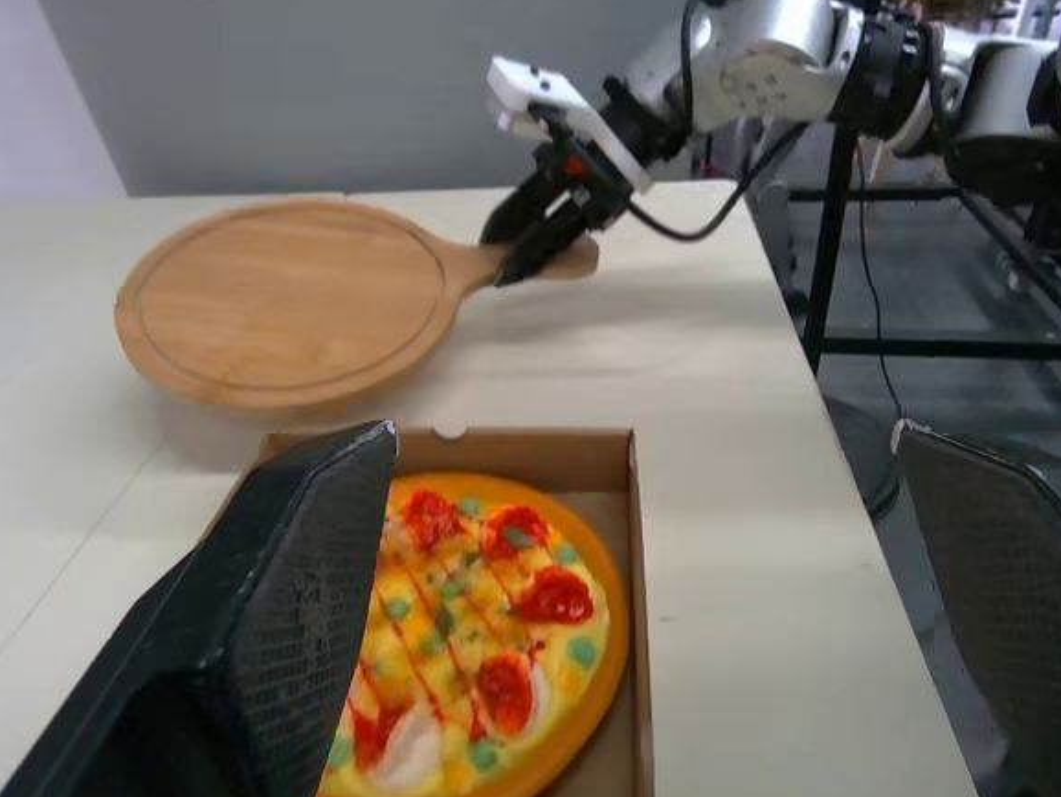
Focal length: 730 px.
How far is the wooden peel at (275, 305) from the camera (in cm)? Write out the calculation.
Actual span ≈ 18.8 cm
Edges: (116, 305), (457, 305)
Span in pixels = 457 − 116 = 341 px
Depth = focal length × actual span ÷ span in pixels = 730 × 18.8 ÷ 341 = 40.2 cm
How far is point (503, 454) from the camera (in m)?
0.361
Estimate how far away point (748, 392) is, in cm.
43.3
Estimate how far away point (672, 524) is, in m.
0.351
